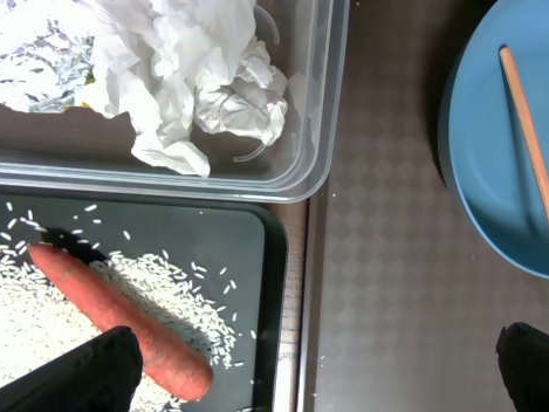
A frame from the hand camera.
* **Up or down in image to aim the jaws at the carrot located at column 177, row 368:** Down.
* **lens-to-carrot distance:** 225 mm.
* **the carrot lateral side vs the fingertips:** Left.
* **the black tray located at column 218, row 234 fingertip range:** 166 mm.
